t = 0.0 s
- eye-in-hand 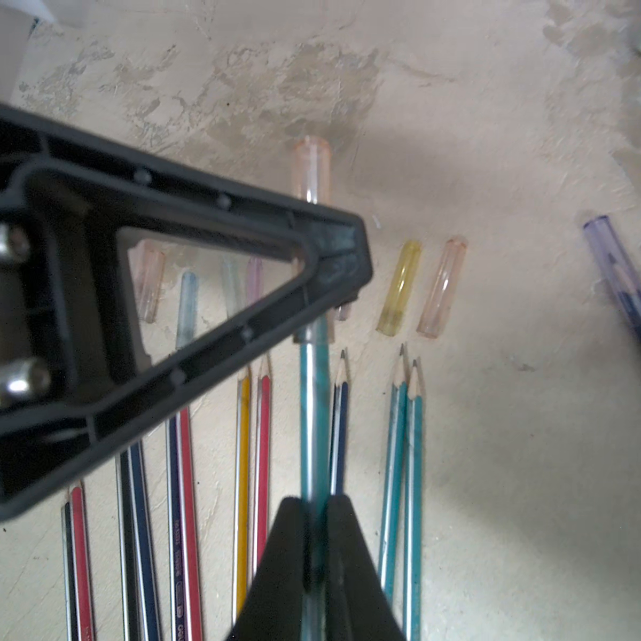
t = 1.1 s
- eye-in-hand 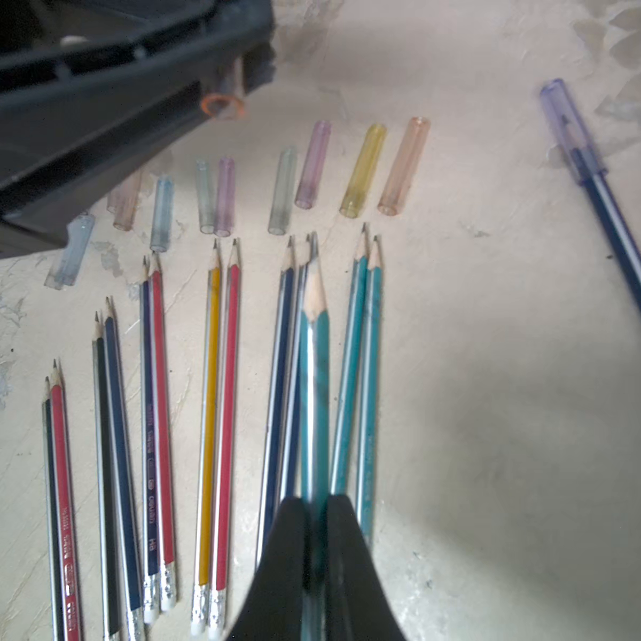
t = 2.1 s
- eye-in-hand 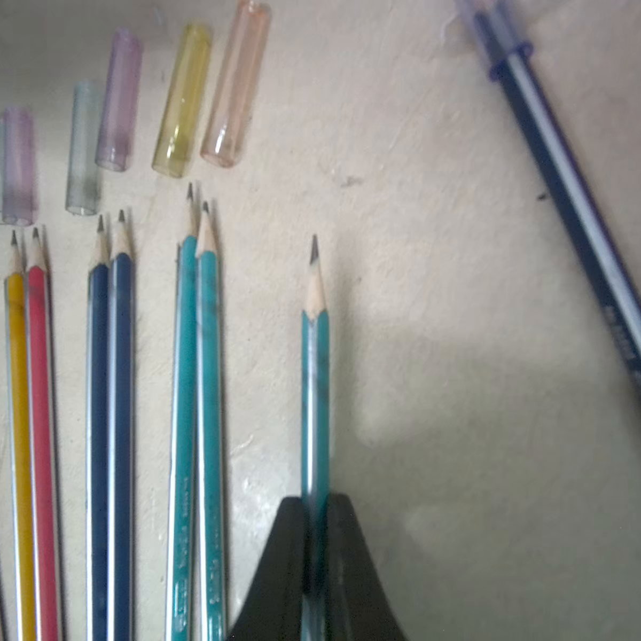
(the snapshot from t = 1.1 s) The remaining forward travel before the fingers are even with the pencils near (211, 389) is 95 mm.
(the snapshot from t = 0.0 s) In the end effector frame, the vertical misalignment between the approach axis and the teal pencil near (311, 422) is 16 mm up.
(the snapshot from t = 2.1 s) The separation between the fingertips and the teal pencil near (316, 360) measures 40 mm.
